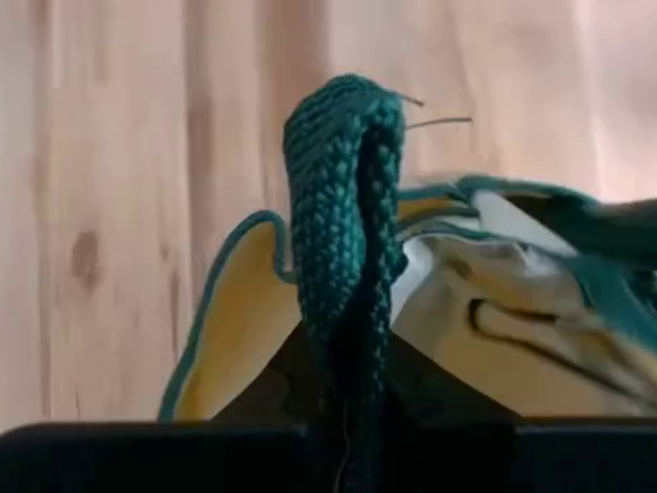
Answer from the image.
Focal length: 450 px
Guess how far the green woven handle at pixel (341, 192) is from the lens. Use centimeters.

Around 6.8cm.

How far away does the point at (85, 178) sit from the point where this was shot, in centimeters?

Around 25.4cm.

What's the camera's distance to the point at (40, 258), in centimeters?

Around 25.1cm.

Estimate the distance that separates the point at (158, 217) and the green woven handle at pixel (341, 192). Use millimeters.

Around 207mm.

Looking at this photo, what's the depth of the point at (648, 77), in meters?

Around 0.240m.

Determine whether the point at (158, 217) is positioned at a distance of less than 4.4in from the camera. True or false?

False.

